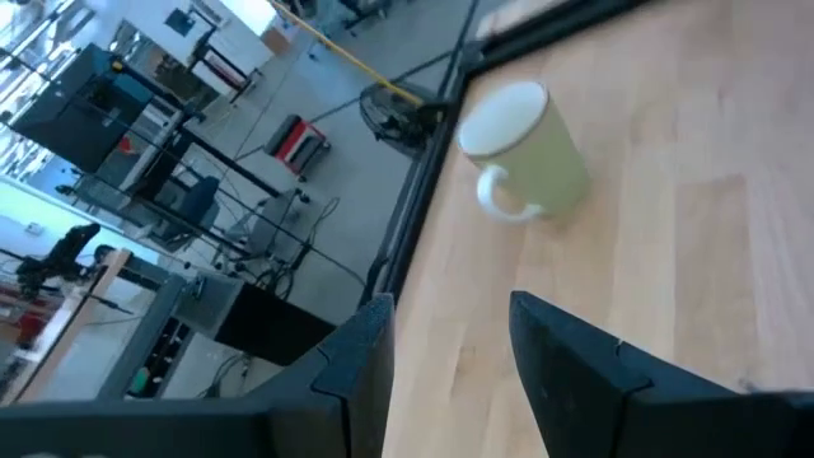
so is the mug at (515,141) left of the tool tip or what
nope

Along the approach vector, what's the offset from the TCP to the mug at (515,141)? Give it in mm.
approx. 257 mm

